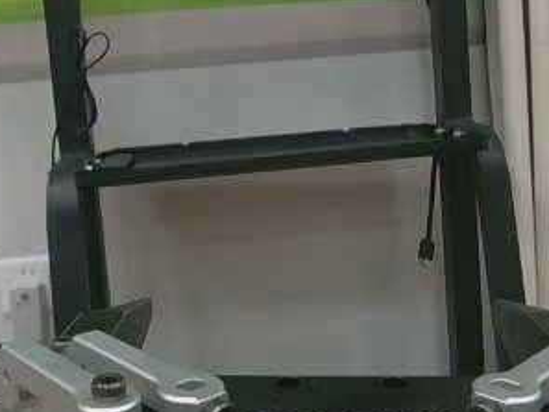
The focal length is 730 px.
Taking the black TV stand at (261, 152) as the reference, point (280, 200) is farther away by 28.6 cm.
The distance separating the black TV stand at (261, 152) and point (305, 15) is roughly 33.2 cm.
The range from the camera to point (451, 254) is 103.3 cm.
